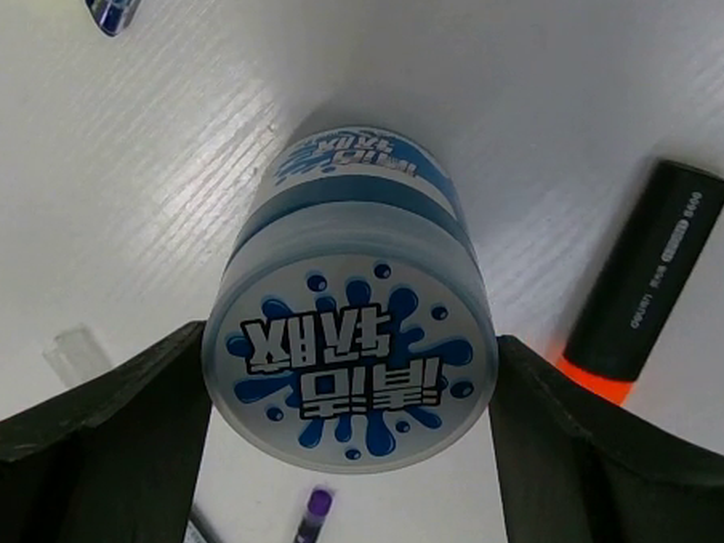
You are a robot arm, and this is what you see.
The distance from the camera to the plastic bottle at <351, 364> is 13 centimeters.
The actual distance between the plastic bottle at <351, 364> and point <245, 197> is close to 9 centimeters.
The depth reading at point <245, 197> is 21 centimeters.
